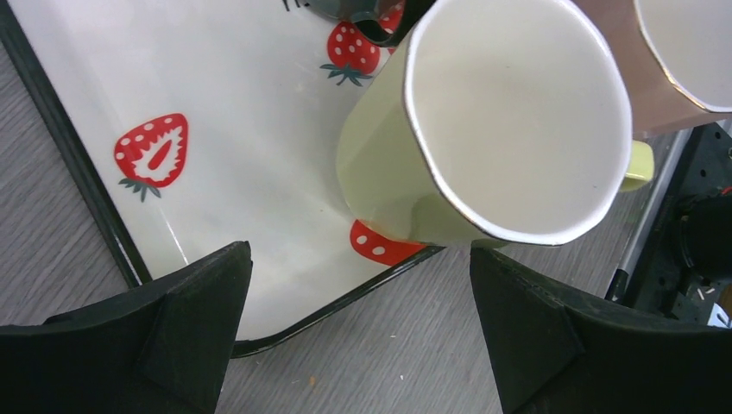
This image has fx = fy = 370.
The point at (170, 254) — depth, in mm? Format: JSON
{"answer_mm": 175}
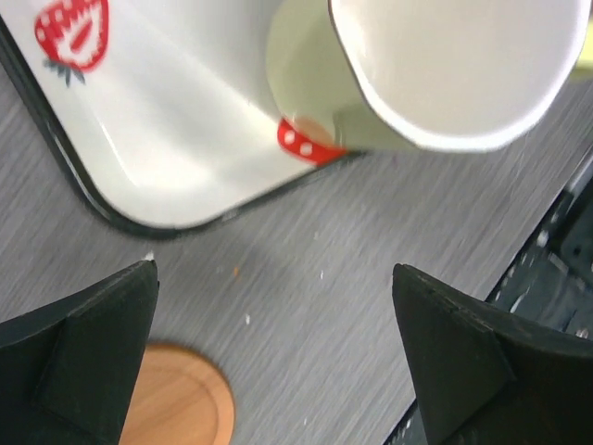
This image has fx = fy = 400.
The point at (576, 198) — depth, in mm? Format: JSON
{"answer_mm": 280}
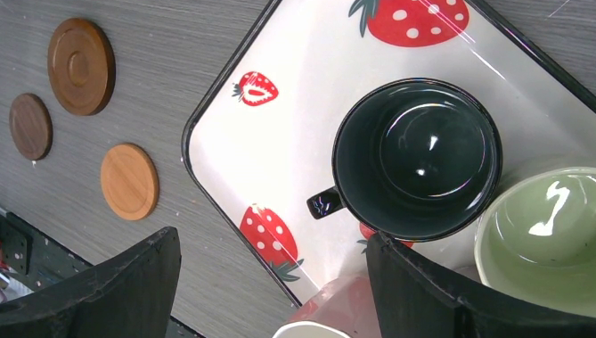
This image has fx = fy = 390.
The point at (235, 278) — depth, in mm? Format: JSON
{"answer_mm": 393}
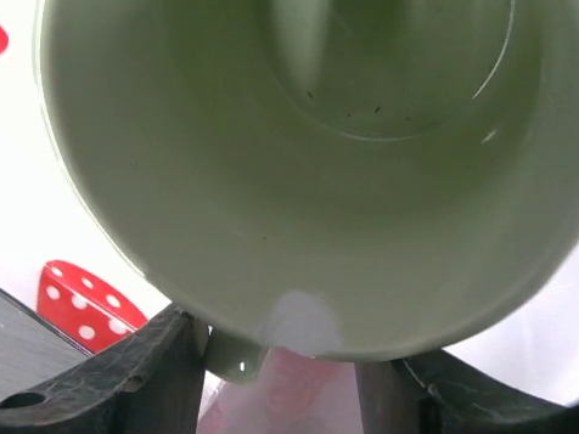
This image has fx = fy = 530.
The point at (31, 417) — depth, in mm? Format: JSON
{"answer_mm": 60}
